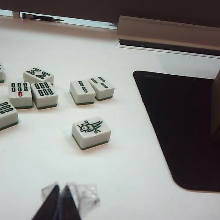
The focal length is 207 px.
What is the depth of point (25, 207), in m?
0.203
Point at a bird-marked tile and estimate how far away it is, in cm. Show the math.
Pixel: (90, 132)
Edge pixels: (73, 137), (108, 127)
Apparent size = √((108 - 73)² + (137 - 127)²) = 36 px
Physical size ≈ 4.8 cm
Depth = focal length × physical size / apparent size = 207 × 4.8 / 36 = 27.6 cm
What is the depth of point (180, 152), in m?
0.281
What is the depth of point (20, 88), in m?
0.321
